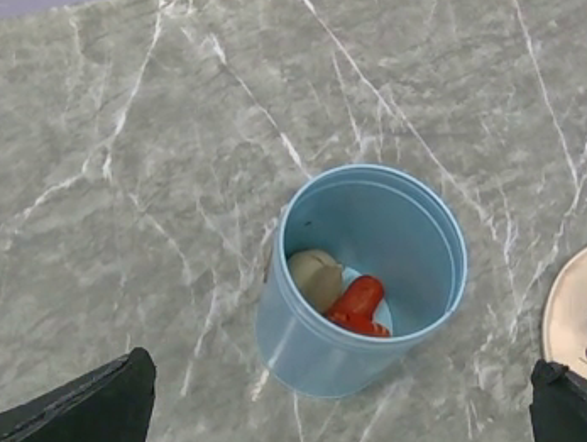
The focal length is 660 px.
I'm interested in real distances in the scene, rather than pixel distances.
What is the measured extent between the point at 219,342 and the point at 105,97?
8.62 inches

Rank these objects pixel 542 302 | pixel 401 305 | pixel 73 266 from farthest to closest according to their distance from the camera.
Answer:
1. pixel 542 302
2. pixel 73 266
3. pixel 401 305

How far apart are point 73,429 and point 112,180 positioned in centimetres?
42.9

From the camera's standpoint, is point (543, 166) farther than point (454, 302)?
Yes

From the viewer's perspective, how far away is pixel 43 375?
1.496ft

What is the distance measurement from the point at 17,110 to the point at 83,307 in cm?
16.6

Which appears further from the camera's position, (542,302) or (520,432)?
(542,302)

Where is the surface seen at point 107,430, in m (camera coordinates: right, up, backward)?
(-0.035, -0.040, -0.125)

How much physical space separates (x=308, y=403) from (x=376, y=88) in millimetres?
286

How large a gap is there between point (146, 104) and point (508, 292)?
33.0 centimetres

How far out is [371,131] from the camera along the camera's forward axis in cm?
57.7

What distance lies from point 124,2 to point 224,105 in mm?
126

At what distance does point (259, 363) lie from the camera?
1.567ft

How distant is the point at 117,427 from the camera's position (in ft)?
0.427

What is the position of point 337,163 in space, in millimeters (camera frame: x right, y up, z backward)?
(38, 47, -559)

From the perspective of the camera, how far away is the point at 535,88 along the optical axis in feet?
2.054

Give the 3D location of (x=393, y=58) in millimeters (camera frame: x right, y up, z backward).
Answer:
(92, 147, -615)

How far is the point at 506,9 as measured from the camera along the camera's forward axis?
66.3 cm

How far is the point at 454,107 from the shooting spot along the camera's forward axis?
1.973 feet

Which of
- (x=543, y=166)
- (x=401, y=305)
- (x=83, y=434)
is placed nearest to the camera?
(x=83, y=434)

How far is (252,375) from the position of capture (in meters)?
0.474

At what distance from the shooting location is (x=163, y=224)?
0.515 m

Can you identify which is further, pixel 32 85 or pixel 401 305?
pixel 32 85
